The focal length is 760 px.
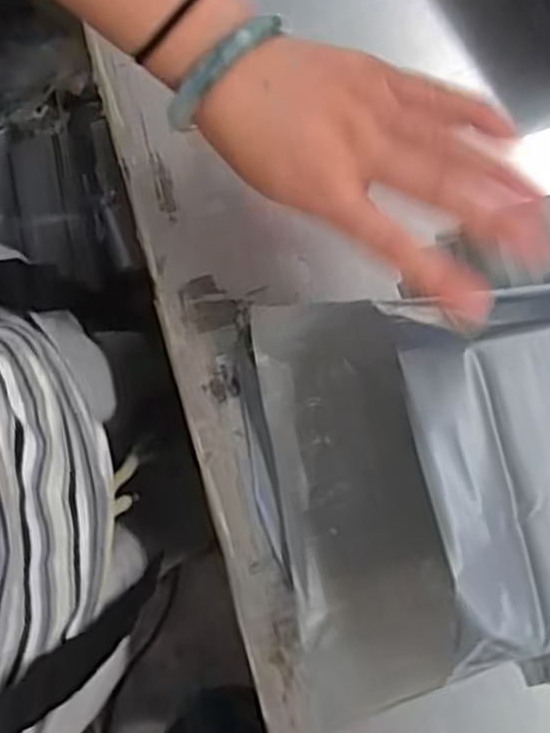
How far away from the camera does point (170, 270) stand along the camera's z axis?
17.46 inches

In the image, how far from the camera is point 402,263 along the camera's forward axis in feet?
0.988

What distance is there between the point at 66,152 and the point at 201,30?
2.517 ft

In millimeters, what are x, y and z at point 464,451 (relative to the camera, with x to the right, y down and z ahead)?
(80, 32, 329)

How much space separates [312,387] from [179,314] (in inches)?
3.48

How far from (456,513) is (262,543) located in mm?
150

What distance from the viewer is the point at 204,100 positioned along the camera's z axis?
30.4 cm

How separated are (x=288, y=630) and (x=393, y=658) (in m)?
0.069

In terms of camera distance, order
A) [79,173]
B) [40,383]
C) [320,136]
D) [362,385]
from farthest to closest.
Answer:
1. [79,173]
2. [362,385]
3. [40,383]
4. [320,136]

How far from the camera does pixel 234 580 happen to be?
1.491 ft

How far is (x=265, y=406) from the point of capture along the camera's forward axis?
413 mm

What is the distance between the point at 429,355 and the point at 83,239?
2.474 ft

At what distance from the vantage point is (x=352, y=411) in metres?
0.442

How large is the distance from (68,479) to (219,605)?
2.680 ft

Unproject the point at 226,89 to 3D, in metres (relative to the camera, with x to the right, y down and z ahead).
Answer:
(-0.020, -0.115, 0.300)

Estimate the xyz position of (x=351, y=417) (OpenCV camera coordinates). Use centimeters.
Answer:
(4.4, 2.4, 44.2)

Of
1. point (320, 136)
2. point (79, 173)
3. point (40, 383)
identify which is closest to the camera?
point (320, 136)

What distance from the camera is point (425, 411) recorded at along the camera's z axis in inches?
13.20

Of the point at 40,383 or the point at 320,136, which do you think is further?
the point at 40,383

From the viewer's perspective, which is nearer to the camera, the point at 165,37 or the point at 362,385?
the point at 165,37

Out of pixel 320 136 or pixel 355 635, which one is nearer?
pixel 320 136

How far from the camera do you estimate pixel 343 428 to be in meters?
0.443

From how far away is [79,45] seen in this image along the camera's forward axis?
47.94 inches
